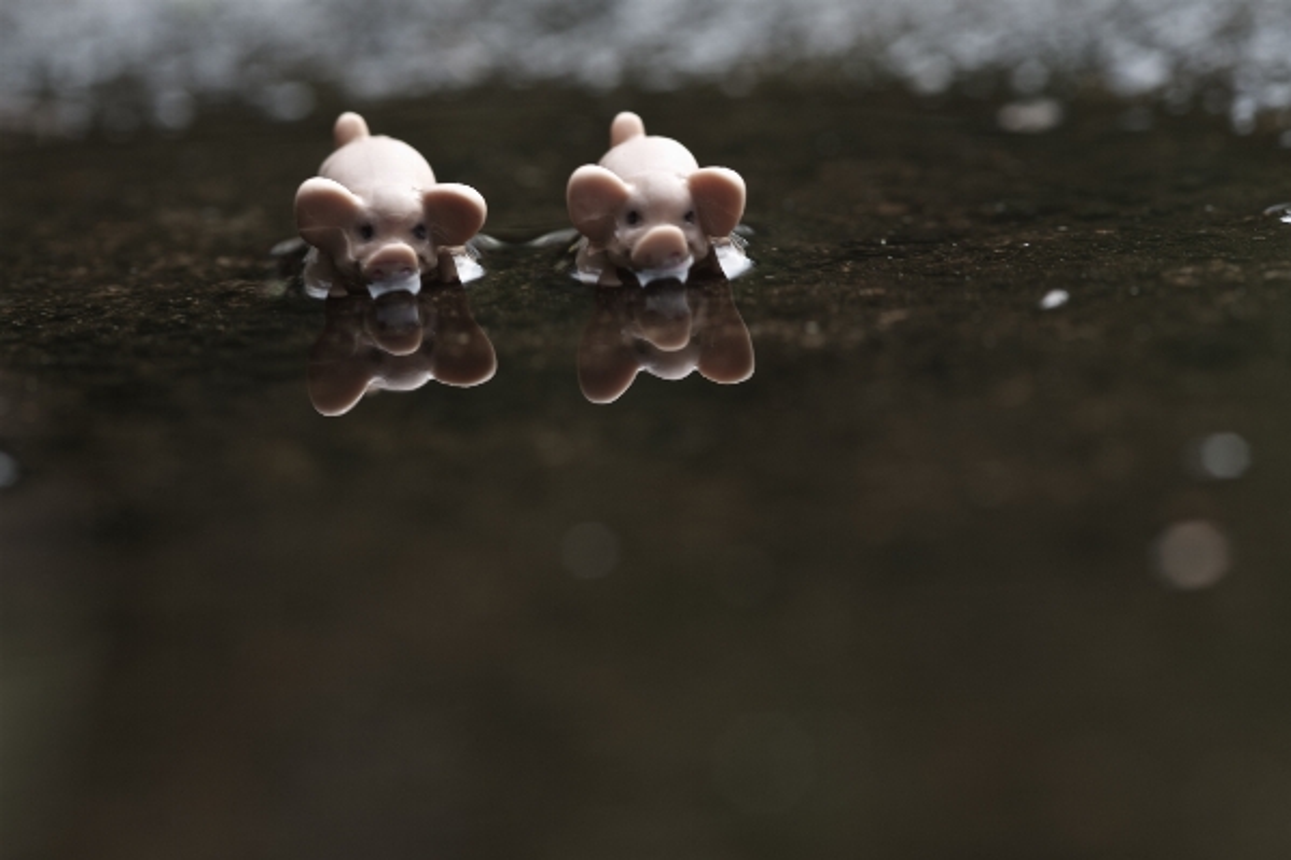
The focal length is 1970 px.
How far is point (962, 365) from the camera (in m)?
0.15
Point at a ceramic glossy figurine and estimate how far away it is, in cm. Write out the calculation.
Location: (380, 216)
Edges: (296, 203), (477, 231)
Apparent size = sqrt((477 - 296)**2 + (231 - 203)**2) = 183 px
Real size ~ 1.6 cm
Distance from the camera = focal length * real size / apparent size = 1970 * 1.6 / 183 = 17.2 cm
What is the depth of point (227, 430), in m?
0.15
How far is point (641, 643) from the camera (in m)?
0.13
